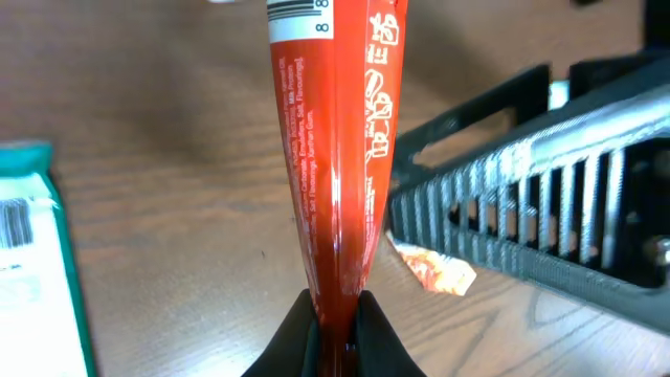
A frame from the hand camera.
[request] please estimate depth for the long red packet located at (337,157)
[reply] 6.8 cm.
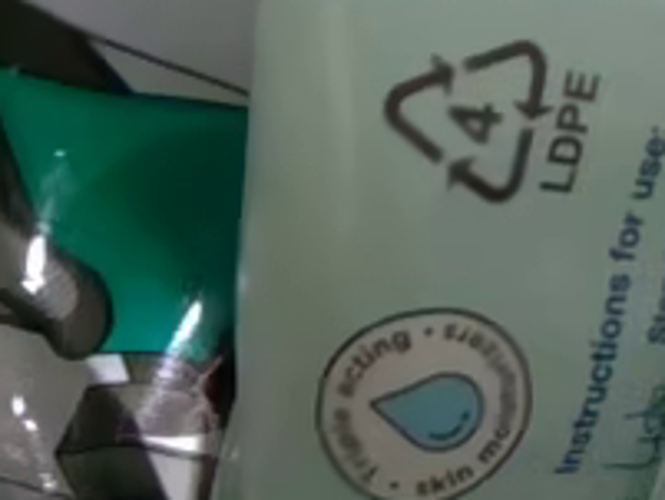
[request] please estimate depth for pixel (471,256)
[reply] 6.8 cm.
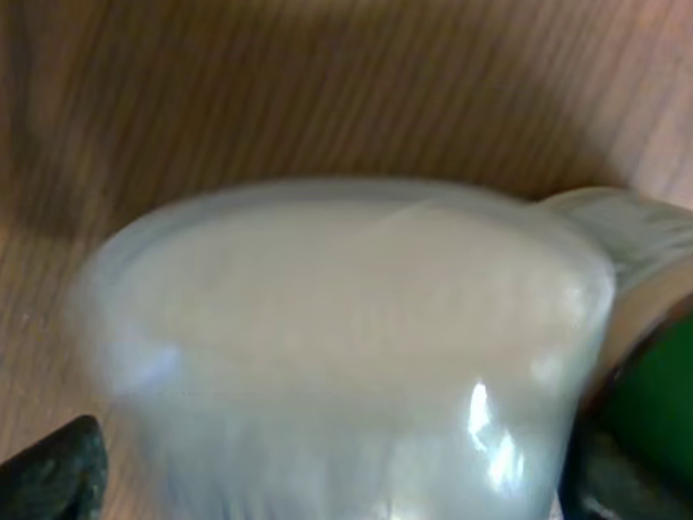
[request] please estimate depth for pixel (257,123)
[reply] 12.4 cm.
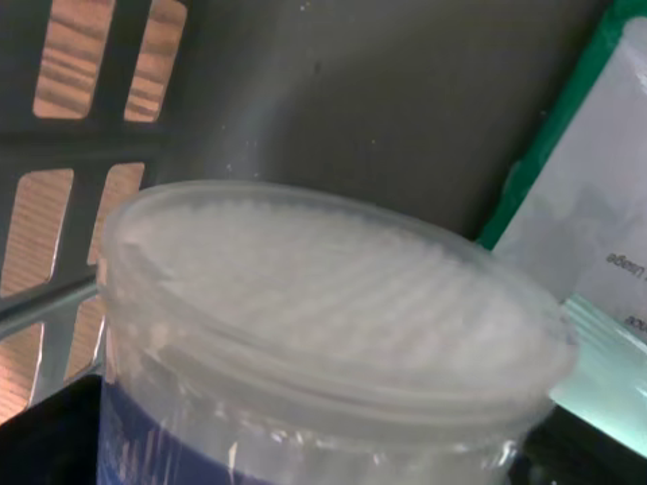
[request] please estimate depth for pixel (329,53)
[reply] 10.7 cm.
